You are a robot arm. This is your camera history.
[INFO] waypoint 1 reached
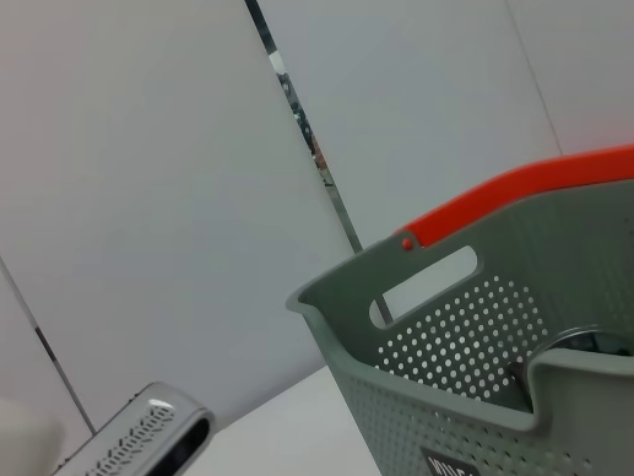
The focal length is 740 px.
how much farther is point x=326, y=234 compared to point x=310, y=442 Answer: About 21.4cm.
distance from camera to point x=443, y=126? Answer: About 74.5cm.
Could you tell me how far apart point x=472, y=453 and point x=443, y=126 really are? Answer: About 42.9cm.
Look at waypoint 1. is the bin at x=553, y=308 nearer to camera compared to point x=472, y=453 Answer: Nope.
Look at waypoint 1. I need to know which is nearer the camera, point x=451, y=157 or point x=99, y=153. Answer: Point x=451, y=157.
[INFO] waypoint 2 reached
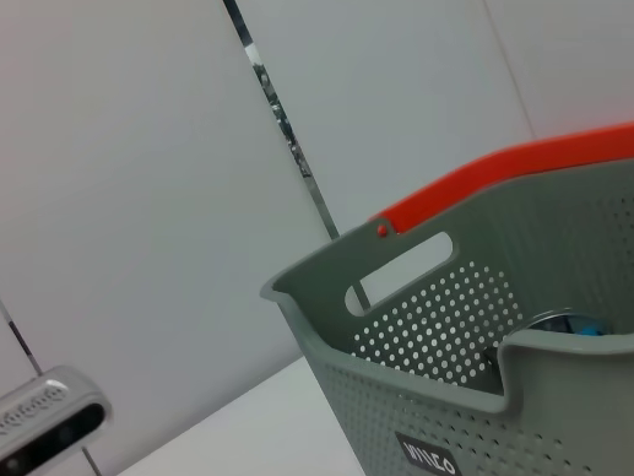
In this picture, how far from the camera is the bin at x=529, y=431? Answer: About 31.6cm.
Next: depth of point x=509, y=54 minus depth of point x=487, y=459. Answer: About 25.0cm.
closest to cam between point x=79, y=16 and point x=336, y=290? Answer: Point x=336, y=290.
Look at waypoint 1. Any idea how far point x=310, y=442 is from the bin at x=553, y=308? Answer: About 29.1cm.
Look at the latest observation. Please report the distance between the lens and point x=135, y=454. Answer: About 91.0cm.
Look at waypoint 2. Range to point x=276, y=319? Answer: About 97.4cm.
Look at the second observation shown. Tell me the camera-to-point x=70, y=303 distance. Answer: About 87.7cm.
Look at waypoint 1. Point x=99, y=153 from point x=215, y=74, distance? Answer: About 17.2cm.
